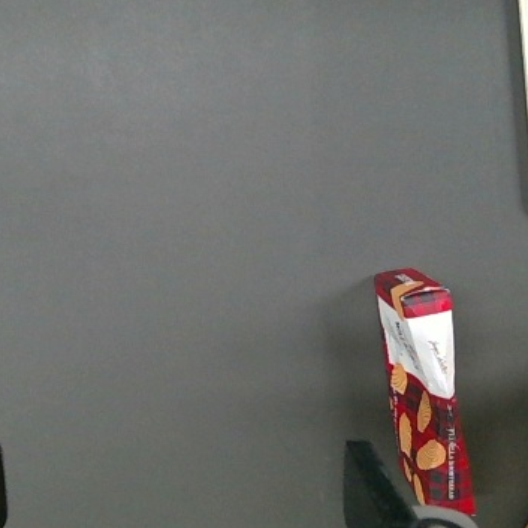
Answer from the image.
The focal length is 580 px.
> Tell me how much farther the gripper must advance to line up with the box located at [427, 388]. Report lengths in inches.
13 inches
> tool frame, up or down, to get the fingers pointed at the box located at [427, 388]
Down
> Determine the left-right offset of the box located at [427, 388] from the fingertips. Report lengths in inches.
Right 8 inches
